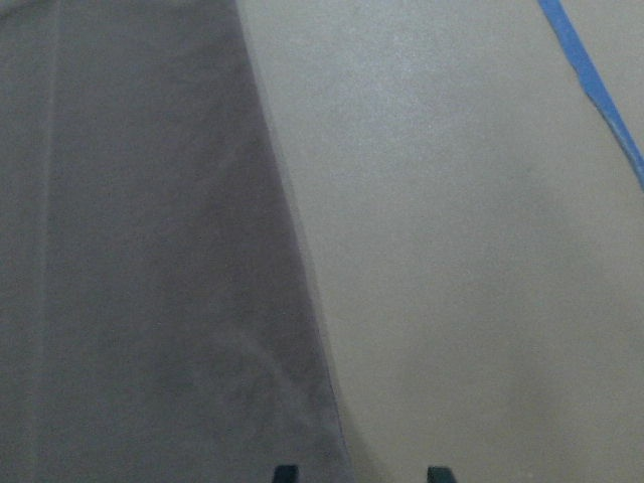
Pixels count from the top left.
(1) Determine whether the spot at pixel (183,158) is located at a distance greater than 10 centimeters from the camera. Write 1 for yes and 0 for no.
Solution: 1
(2) what is distance between the spot at pixel (382,212) and the spot at pixel (258,292)
Answer in cm. Tell me briefly.
Solution: It's about 6.8 centimeters.
(3) The spot at pixel (560,293) and the spot at pixel (87,40): which one is nearer to the camera? Tell me briefly.
Solution: The spot at pixel (560,293).
(4) Camera distance of the spot at pixel (382,212) in cm? Tell me briefly.
Solution: I'd say 21.6 centimeters.
(5) From this vantage point, how far off is the spot at pixel (583,81) in cm? Tell me briefly.
Solution: Roughly 22.2 centimeters.
(6) How far from the camera would you say the spot at pixel (258,292) is in cm? Tell me briefly.
Solution: Approximately 21.2 centimeters.
(7) What distance is the spot at pixel (581,227) from the camera at in cm? Tell me briefly.
Solution: Estimated at 20.1 centimeters.
(8) Distance between the spot at pixel (87,40) and the spot at pixel (581,227) please
Answer in cm. Tell me briefly.
Solution: It's about 28.5 centimeters.
